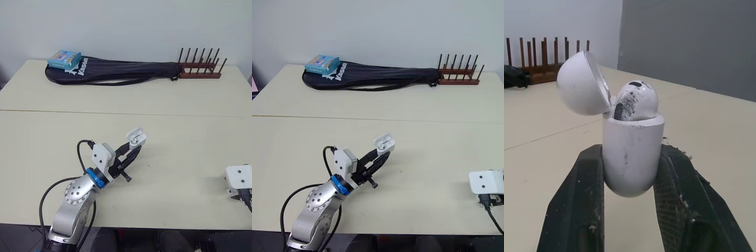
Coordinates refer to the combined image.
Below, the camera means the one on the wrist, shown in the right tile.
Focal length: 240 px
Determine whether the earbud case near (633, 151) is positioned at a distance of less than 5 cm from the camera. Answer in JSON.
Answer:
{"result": false}
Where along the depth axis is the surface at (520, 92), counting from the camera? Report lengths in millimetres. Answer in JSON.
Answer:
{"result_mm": 509}
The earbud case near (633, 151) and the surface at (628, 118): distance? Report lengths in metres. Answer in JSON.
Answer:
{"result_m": 0.010}
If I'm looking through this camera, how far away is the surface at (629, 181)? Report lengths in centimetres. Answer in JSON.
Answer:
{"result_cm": 7.9}
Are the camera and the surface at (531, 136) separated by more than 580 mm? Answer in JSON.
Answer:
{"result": false}
